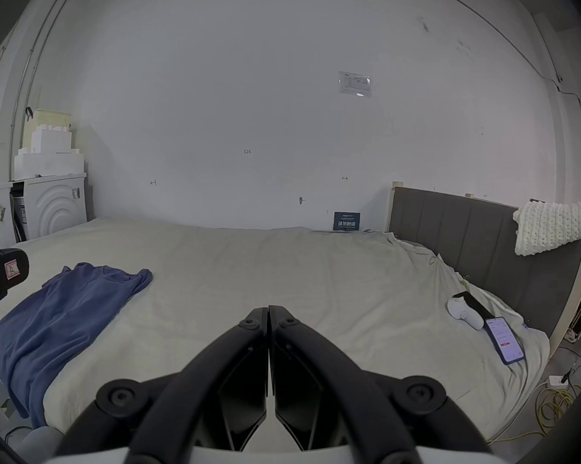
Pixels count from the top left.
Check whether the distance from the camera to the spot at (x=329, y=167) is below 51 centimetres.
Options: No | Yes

No

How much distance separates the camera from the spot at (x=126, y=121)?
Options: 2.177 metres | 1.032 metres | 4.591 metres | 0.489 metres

1.032 metres

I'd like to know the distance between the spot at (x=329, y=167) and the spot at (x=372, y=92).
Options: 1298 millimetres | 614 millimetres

614 millimetres

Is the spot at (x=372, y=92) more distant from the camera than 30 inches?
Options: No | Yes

Yes

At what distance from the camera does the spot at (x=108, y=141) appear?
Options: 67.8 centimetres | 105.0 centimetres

105.0 centimetres

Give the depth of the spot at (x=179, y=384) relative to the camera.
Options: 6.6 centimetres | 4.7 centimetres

4.7 centimetres

